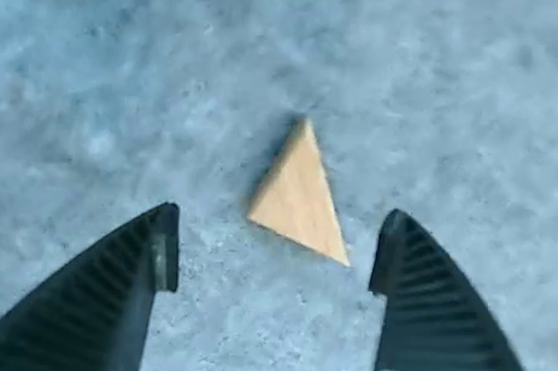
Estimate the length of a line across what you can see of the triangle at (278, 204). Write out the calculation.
True size ≈ 2.3 cm
Edge pixels: (248, 212), (329, 191)
Apparent size = √((329 − 248)² + (212 − 191)²) = 84 px
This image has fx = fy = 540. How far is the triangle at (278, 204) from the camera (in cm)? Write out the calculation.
Depth = focal length × true size ÷ apparent size = 540 × 2.3 ÷ 84 = 14.8 cm
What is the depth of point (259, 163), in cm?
15.5
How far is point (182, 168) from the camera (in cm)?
15.4
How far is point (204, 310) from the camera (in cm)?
17.1
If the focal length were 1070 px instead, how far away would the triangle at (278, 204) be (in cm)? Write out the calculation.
Depth = focal length × true size ÷ apparent size = 1070 × 2.3 ÷ 84 = 29.3 cm
